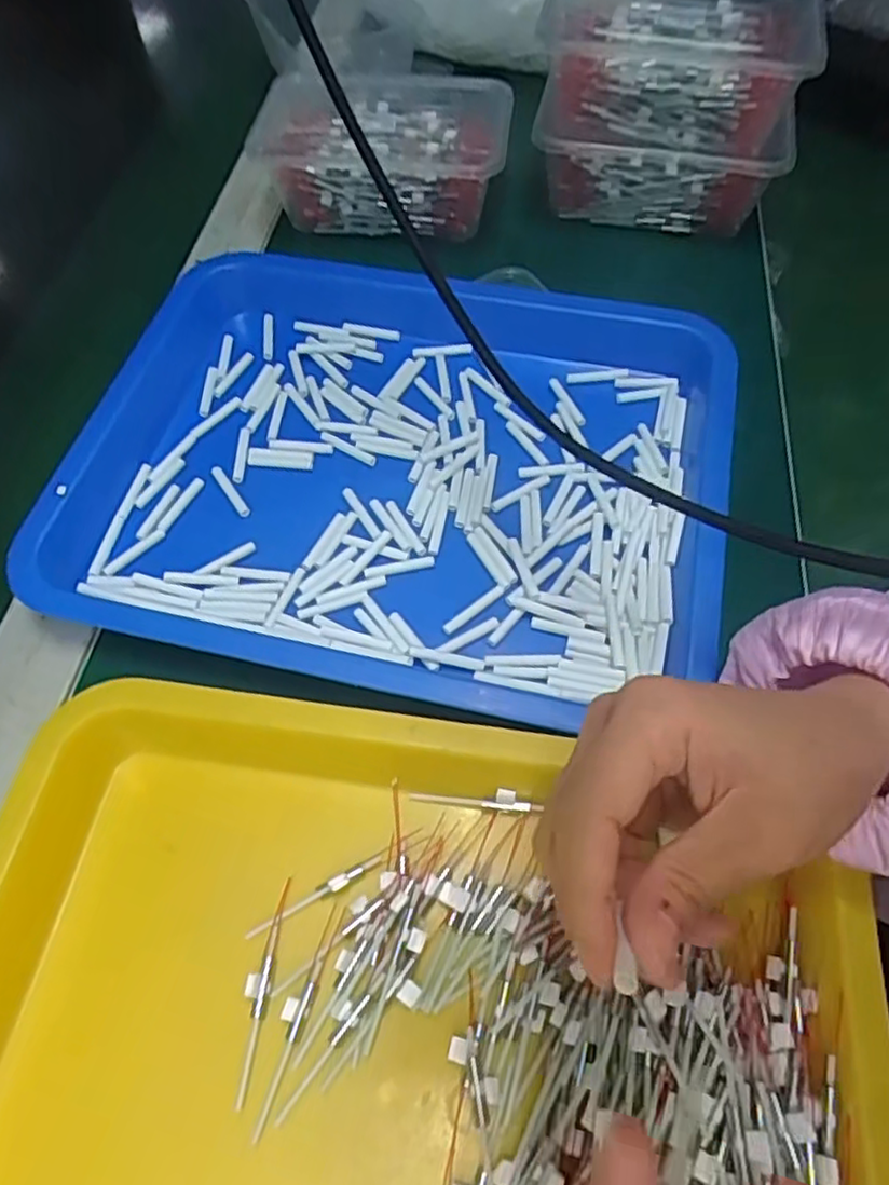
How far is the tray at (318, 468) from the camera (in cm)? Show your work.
Edges: (9, 546), (718, 647)
Real size: about 38.0 cm
Size in the image = sqrt((718 - 9)^2 + (647 - 546)^2) = 716 px
Focal length: about 750 px
Distance = focal length * real size / size in the image = 750 * 38.0 / 716 = 39.8 cm
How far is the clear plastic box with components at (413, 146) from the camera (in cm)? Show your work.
Edges: (247, 148), (505, 161)
Real size: about 18.3 cm
Size in the image = sqrt((505 - 247)^2 + (161 - 148)^2) = 258 px
Distance = focal length * real size / size in the image = 750 * 18.3 / 258 = 53.2 cm
